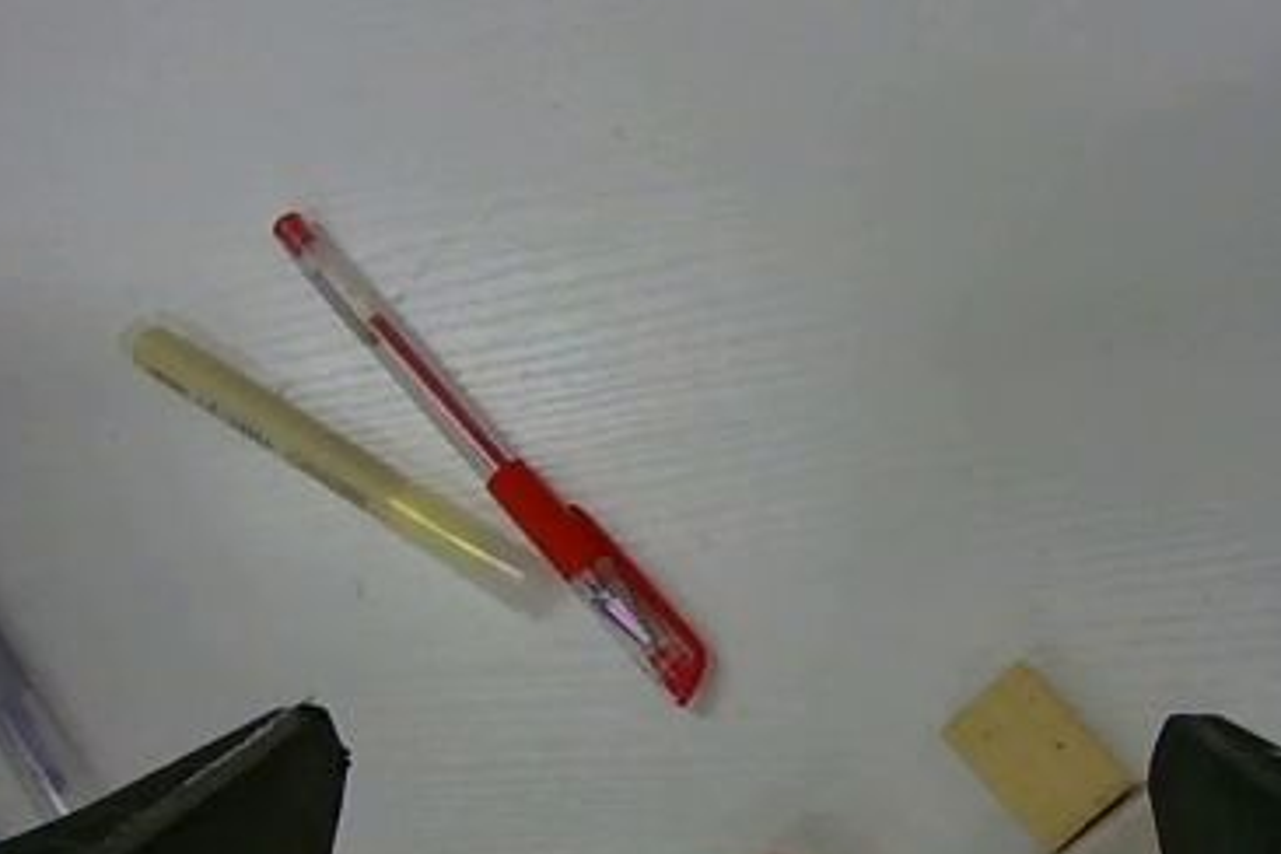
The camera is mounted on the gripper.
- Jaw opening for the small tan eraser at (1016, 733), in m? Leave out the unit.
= 0.022
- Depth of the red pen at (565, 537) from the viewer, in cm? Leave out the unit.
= 29.4
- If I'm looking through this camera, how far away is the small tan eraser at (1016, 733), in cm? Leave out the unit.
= 26.9
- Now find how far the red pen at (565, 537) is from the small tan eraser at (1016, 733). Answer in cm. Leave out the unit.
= 10.2
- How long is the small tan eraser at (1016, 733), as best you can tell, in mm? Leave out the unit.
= 31
